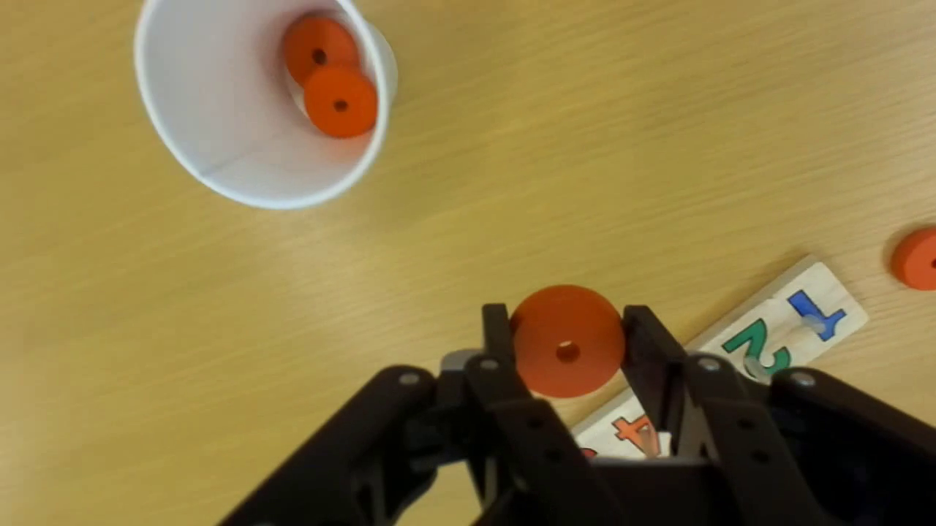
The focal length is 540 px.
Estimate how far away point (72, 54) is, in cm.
29.4
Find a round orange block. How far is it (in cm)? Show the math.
Location: (564, 320)
Edges: (561, 285), (577, 396)
Apparent size = sqrt((577 - 561)**2 + (396 - 285)**2) = 112 px
True size ~ 3.4 cm
Distance = focal length * true size / apparent size = 540 * 3.4 / 112 = 16.4 cm
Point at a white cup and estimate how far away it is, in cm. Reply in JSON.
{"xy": [235, 130], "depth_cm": 22.7}
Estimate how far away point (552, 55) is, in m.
0.279
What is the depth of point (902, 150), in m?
0.286
